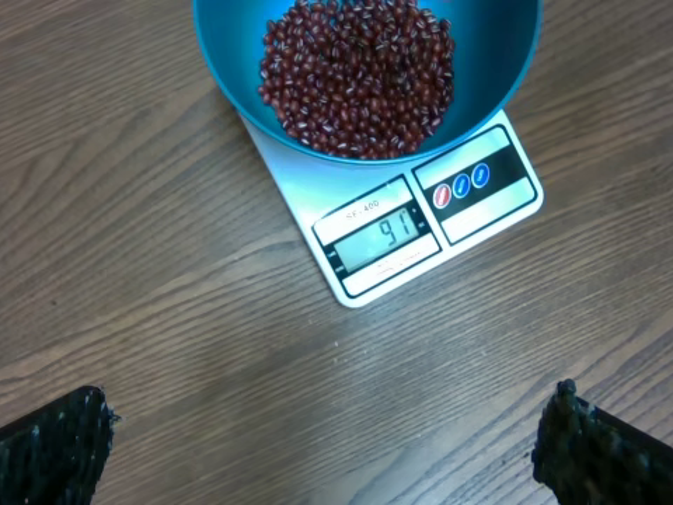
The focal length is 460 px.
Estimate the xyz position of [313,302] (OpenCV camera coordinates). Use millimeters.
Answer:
(-15, 33, 304)

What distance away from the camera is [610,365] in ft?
0.995

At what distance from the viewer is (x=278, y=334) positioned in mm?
301

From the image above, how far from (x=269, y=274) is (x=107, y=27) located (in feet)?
0.696

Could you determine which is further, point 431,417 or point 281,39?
point 431,417

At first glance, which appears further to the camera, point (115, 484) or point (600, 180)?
point (600, 180)

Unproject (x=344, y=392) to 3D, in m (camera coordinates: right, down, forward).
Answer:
(0.005, 0.092, 0.298)

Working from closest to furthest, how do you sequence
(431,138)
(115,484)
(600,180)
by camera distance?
(431,138) < (115,484) < (600,180)

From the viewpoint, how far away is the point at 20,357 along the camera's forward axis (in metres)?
0.297

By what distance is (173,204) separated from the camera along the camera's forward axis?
0.309 meters

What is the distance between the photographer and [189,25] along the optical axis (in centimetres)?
32.2

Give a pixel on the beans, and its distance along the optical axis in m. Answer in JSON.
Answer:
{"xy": [356, 73], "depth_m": 0.266}

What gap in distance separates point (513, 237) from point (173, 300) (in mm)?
233

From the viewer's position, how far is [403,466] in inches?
11.60

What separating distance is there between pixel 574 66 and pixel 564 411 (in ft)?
1.018

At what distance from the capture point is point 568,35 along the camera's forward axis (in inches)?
12.80

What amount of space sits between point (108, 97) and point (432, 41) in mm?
222

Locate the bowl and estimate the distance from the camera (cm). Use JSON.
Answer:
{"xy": [219, 70], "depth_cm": 21.8}

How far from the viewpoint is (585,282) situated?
1.012ft
